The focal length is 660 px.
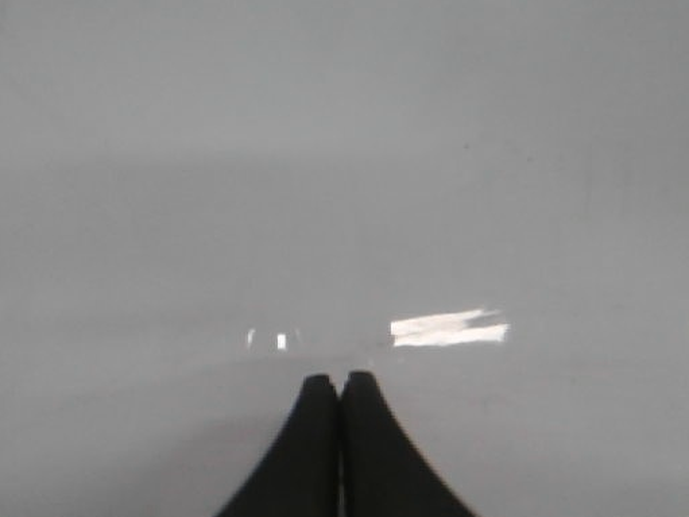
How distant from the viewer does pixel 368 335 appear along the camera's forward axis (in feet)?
0.496

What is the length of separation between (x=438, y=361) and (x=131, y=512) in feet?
0.248

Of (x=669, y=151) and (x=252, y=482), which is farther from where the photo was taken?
(x=669, y=151)

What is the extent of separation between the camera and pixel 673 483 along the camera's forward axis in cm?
15.1

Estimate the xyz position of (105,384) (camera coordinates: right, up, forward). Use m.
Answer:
(-0.054, -0.028, 0.150)

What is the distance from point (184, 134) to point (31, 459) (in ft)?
0.264

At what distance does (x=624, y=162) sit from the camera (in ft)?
0.499

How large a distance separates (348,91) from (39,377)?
0.095 m

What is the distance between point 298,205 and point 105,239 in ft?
0.146

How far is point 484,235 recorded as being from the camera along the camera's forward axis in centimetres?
15.2

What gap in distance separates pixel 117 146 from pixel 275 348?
0.059 metres

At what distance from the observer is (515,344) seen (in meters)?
0.152

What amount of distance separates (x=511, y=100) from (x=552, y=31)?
18mm

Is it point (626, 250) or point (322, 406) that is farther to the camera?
point (626, 250)

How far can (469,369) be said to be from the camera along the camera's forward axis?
152mm

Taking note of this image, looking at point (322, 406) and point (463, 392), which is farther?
point (463, 392)

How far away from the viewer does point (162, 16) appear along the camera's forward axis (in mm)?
151

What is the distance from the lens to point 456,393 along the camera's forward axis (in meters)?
0.152

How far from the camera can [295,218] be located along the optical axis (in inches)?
5.95

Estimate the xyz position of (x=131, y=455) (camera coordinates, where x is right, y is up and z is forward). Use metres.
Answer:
(-0.048, -0.044, 0.150)

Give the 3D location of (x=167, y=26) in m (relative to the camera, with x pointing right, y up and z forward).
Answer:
(-0.041, 0.053, 0.151)
